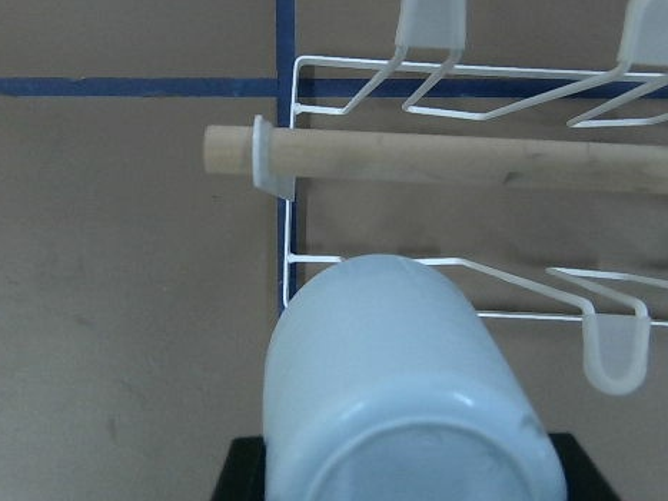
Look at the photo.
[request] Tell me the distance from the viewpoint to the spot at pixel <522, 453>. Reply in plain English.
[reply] The distance from the camera to the spot at pixel <522, 453> is 129mm.
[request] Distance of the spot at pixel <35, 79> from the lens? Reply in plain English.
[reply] The camera sees the spot at pixel <35, 79> at a depth of 354mm.
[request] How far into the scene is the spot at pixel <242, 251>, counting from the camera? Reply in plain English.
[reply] Looking through the camera, the spot at pixel <242, 251> is about 356mm away.
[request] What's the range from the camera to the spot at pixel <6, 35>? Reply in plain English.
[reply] The distance between the camera and the spot at pixel <6, 35> comes out to 353mm.
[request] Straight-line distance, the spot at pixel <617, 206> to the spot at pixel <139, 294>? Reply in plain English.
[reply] The vector from the spot at pixel <617, 206> to the spot at pixel <139, 294> has a length of 260mm.
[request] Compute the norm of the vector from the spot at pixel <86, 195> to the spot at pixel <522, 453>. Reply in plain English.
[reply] The 3D distance between the spot at pixel <86, 195> and the spot at pixel <522, 453> comes to 290mm.
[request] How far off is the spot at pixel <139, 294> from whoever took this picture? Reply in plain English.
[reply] The estimated depth of the spot at pixel <139, 294> from the camera is 358mm.
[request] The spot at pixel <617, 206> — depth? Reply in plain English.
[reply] Measured from the camera, the spot at pixel <617, 206> is 353mm away.
